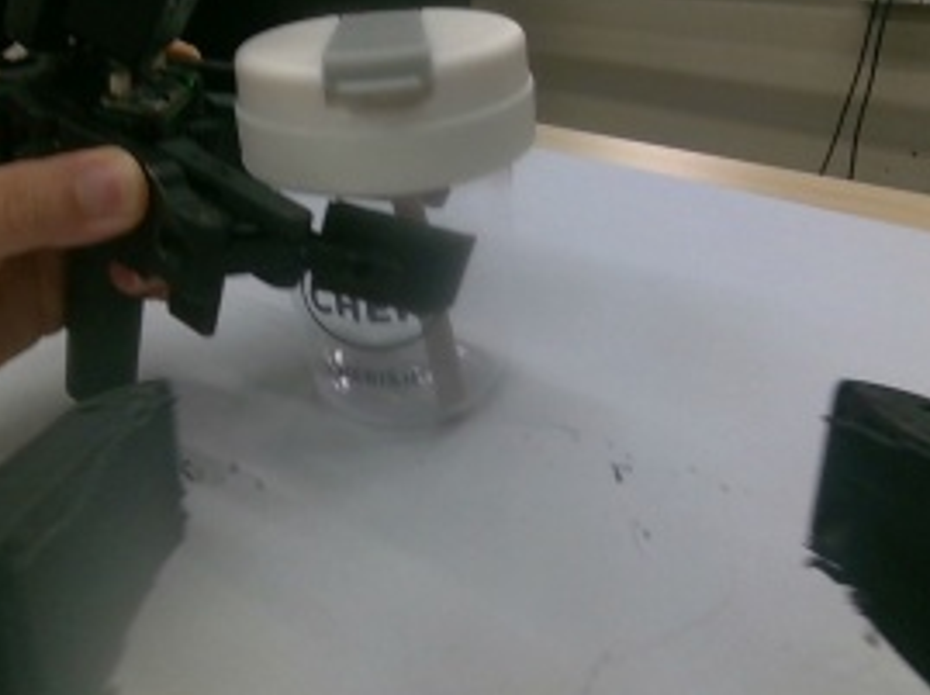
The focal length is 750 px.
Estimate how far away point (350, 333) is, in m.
0.221
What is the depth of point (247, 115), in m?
0.191
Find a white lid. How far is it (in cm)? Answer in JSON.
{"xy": [385, 98], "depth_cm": 17.5}
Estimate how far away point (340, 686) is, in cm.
17.0
